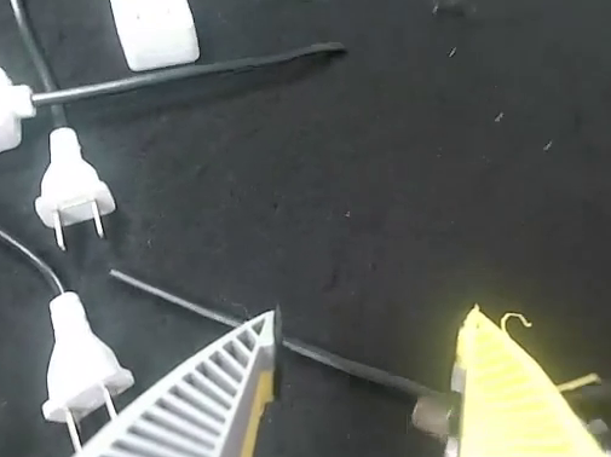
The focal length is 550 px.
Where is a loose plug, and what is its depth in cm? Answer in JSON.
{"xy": [71, 192], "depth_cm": 19.2}
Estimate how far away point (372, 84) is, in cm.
24.3
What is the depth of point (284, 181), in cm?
21.7
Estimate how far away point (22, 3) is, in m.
0.253
